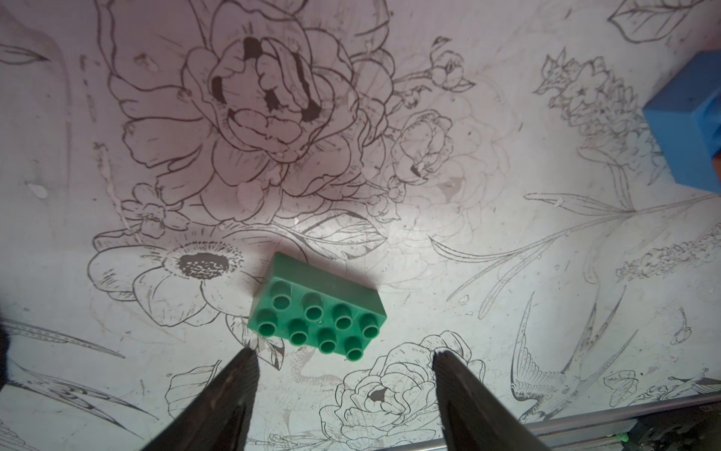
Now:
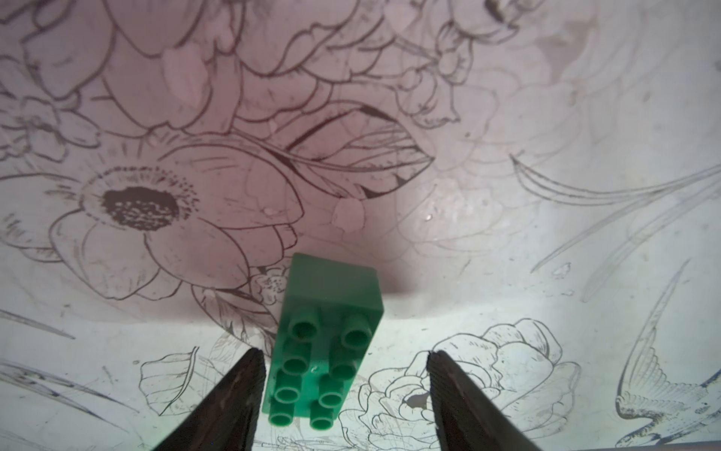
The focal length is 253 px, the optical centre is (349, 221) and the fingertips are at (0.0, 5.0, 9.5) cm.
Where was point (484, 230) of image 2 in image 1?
[417, 276]
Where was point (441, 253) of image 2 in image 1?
[392, 290]
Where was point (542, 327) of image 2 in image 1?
[457, 336]
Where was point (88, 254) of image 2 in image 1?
[157, 295]
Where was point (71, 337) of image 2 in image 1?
[122, 356]
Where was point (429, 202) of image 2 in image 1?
[384, 260]
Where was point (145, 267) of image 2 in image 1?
[196, 303]
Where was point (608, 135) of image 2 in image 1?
[479, 227]
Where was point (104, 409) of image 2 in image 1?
[129, 418]
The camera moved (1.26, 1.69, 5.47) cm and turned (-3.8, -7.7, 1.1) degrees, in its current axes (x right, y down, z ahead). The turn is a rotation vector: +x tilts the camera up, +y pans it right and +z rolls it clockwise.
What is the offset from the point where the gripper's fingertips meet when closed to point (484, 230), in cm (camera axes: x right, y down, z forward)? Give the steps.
Match in image 1: (417, 276)
Lens distortion: small
Without the rotation = (417, 276) rotated by (3.8, 7.7, -1.1) degrees = (455, 259)
Shift in x = 455 - 484 = -29 px
Pixels from centre = 455 - 349 = 106 px
Depth = (focal length * move right - pixels from centre * move ahead) / shift = (253 * 1.26 - 106 * 5.47) / (-29) = (318.78 - 579.82) / (-29) = -261.04 / (-29) = 9.0 cm
Right of the camera = (x - centre x) * depth / focal length = (484 - 349) * 9.0 / 253 = 4.8 cm
Down from the camera = (y - centre y) * depth / focal length = (230 - 221) * 9.0 / 253 = 0.3 cm
Offset = (right, down, depth) - fingertips = (4.8, 0.3, 9.0) - (0.0, 5.0, 9.5) = (4.8, -4.7, -0.5) cm
Between the fingers? no
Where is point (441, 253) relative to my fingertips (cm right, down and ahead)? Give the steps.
Match in image 1: (392, 290)
Lens distortion: small, but non-square pixels can throw off triangulation
Depth ≈ 9.4 cm
Right of the camera = (x - centre x) * depth / focal length = (441 - 349) * 9.4 / 253 = 3.4 cm
Down from the camera = (y - centre y) * depth / focal length = (253 - 221) * 9.4 / 253 = 1.2 cm
Offset = (right, down, depth) - fingertips = (3.4, 1.2, 9.4) - (0.0, 5.0, 9.5) = (3.4, -3.8, -0.1) cm
Between the fingers? no
